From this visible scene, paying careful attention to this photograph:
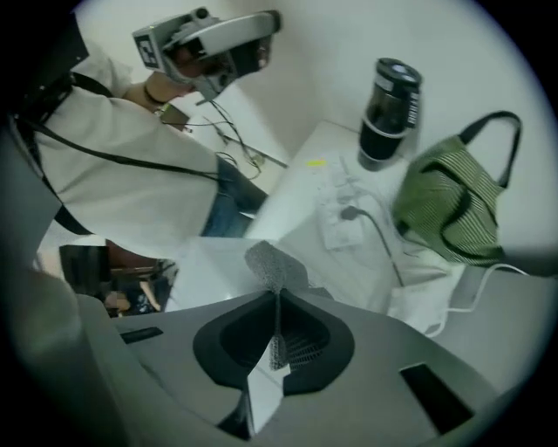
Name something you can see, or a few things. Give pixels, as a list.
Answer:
- cloth (275, 264)

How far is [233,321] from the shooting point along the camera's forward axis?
6.8 centimetres

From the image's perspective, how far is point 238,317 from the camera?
0.233 ft
